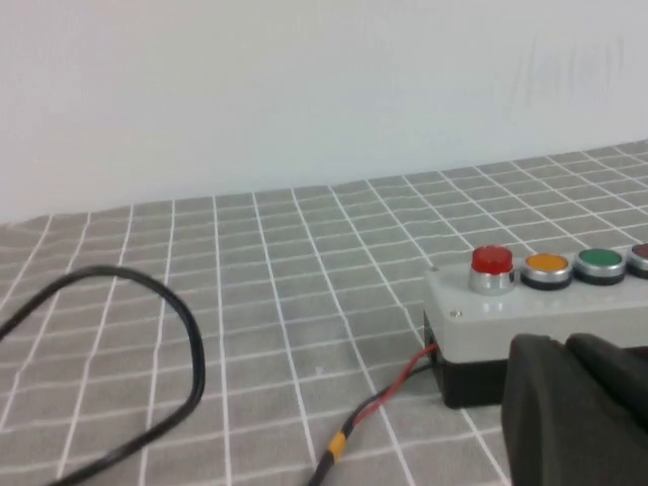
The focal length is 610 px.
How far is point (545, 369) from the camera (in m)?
0.10
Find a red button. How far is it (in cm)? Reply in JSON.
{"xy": [493, 260], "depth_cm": 37.3}
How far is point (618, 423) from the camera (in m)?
0.09
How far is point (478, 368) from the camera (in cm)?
36.9
